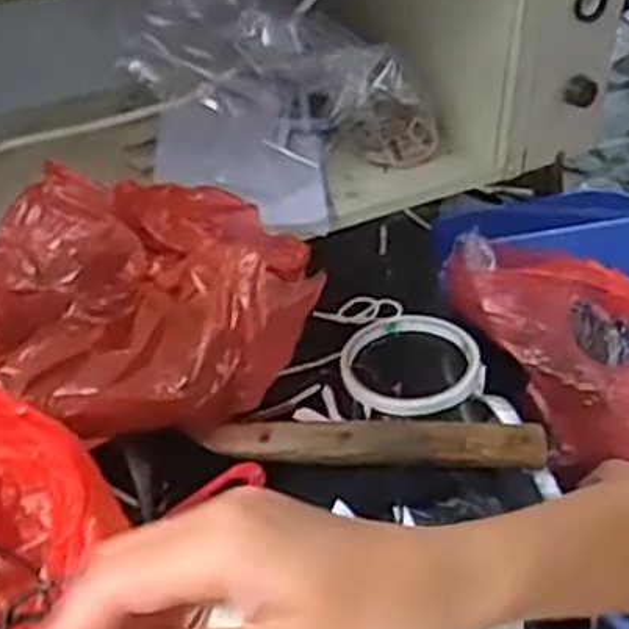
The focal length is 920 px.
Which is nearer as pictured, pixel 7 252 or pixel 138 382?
pixel 138 382

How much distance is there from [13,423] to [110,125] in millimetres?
469

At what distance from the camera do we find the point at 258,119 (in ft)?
2.25

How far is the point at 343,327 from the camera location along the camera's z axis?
0.61 metres

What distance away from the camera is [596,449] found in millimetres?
692

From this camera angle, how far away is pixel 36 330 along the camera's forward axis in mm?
594

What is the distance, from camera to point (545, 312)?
72.3cm

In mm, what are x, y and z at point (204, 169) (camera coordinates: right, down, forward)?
(-80, -106, 702)

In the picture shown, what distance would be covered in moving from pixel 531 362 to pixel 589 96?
0.22m

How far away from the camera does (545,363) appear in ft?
2.29

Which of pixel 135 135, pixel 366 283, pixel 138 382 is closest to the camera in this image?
pixel 138 382

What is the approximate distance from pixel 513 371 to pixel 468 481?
22.4 centimetres

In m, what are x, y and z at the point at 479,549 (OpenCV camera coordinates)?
(0.052, 0.074, 0.283)

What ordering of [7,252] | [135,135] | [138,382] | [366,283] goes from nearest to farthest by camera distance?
[138,382]
[7,252]
[366,283]
[135,135]

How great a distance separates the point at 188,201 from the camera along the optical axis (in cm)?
58.6

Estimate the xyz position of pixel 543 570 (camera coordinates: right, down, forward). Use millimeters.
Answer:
(74, 83, 289)

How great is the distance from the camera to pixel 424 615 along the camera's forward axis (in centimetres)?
26.0

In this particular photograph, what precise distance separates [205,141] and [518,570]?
0.47m

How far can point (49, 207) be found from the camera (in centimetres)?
58.7

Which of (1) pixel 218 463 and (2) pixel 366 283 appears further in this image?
(2) pixel 366 283

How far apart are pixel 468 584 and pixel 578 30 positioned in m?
0.55

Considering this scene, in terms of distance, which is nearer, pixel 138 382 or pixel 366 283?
pixel 138 382

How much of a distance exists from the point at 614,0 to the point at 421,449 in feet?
1.34
